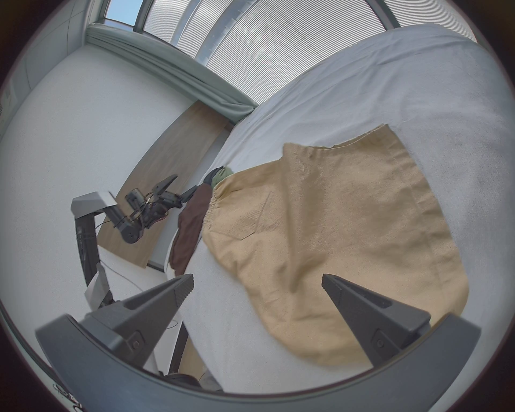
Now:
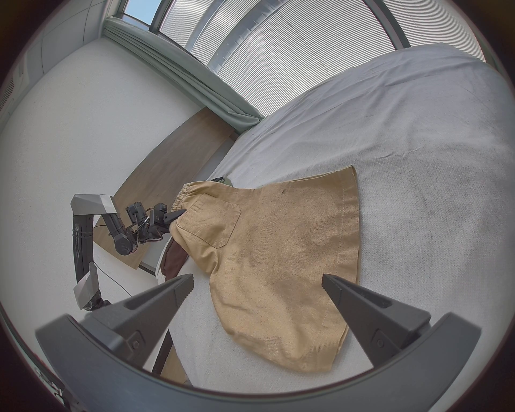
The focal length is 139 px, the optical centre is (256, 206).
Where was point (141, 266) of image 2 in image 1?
[149, 264]
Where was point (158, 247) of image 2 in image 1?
[164, 243]
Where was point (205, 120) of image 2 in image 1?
[199, 113]
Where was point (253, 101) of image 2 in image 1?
[246, 89]
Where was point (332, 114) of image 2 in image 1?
[327, 95]
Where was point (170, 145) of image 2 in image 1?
[166, 141]
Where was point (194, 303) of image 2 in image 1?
[207, 289]
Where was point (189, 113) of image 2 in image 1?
[182, 108]
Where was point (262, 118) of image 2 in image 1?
[256, 106]
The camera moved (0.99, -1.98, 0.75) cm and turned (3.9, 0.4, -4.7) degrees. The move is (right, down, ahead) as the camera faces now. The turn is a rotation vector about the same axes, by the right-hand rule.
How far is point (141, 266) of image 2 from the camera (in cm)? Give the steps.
Match in image 1: (149, 264)
Lens distortion: too large to triangulate
Depth by eye ≈ 71.3 cm
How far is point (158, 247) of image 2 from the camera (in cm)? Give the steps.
Match in image 1: (164, 243)
Lens distortion: too large to triangulate
Depth by eye ≈ 82.1 cm
